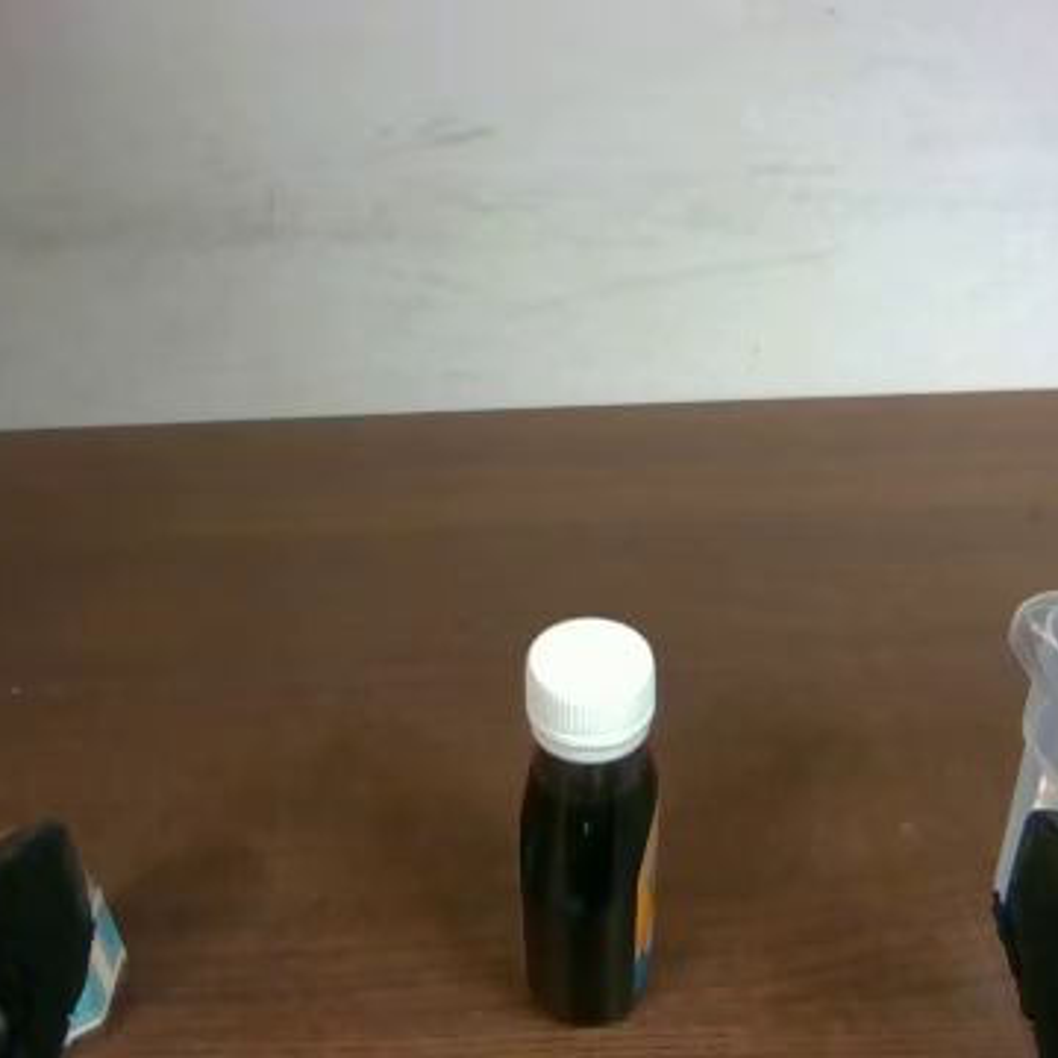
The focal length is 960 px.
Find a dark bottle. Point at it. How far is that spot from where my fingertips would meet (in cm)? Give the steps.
Where the fingertips would meet: pixel (545, 869), depth ≈ 9.5 cm
Dark bottle: pixel (589, 809), depth ≈ 22.0 cm
Ahead = object depth − fingertip depth = 22.0 − 9.5 = 12.5 cm
Right of the fingertips ≈ 0.9 cm
Down from the fingertips ≈ 3.0 cm
Straight-line distance = √(ahead² + right² + down²) = √(12.5² + 0.9² + 3.0²) = 12.9 cm
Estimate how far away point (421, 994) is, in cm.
26.8
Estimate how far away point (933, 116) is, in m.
0.543
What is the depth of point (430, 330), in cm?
59.8
